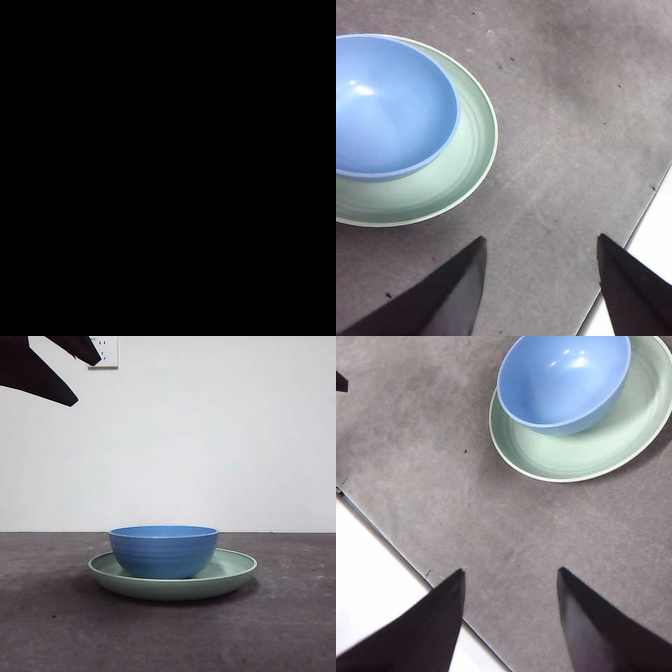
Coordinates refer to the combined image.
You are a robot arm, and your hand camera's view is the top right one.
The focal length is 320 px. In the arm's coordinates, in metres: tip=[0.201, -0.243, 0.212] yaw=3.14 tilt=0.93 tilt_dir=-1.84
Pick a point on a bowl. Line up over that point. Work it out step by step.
Bowl: at (376, 105)
Spot straight below the gripper: (474, 305)
Error right in the picture ≈ -0.110 m
Error up in the picture ≈ 0.158 m
Picture right, in the arm's axes = (cos(yaw), sin(yaw)) = (cos(3.14), sin(3.14)) = (-1.000, 0.002)
Picture up, in the arm's axes = (-sin(yaw), cos(yaw)) = (-0.002, -1.000)
Move = error right · picture right + error up · picture up = -0.110 · (-1.000, 0.002) + 0.158 · (-0.002, -1.000) = (0.110, -0.158) m
Goal = tip + move = (0.201, -0.243) + (0.110, -0.158) = (0.311, -0.401) m
Length of the move = √(0.110² + (-0.158)²) = 0.193 m
Lined up before the move (within 0.02 m)? 0.193 ≥ 0.02, so no
